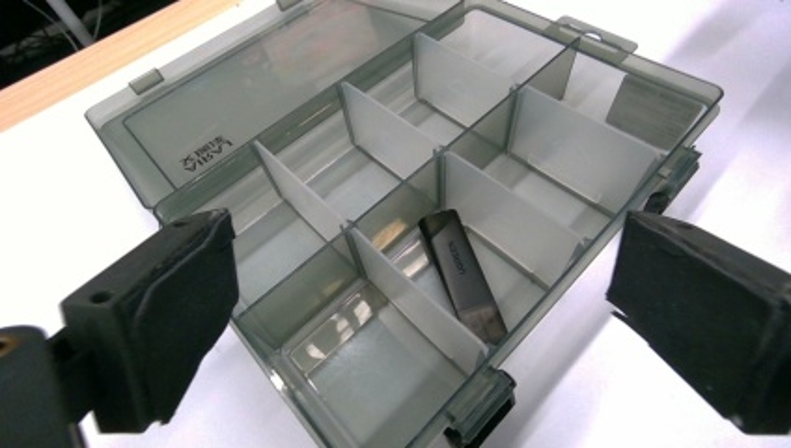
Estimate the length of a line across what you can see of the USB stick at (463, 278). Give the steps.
Real span ≈ 1.6 cm
Edges: (445, 287), (481, 271)
Span in pixels = √((481 − 445)² + (287 − 271)²) = 39 px
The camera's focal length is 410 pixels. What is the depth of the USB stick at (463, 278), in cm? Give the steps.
Depth = focal length × real span / span in pixels = 410 × 1.6 / 39 = 16.8 cm
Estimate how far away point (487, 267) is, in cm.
17.3
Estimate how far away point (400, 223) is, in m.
0.170
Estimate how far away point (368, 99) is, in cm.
17.7
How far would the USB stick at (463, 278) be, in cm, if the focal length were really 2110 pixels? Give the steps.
Depth = focal length × real span / span in pixels = 2110 × 1.6 / 39 = 86.6 cm
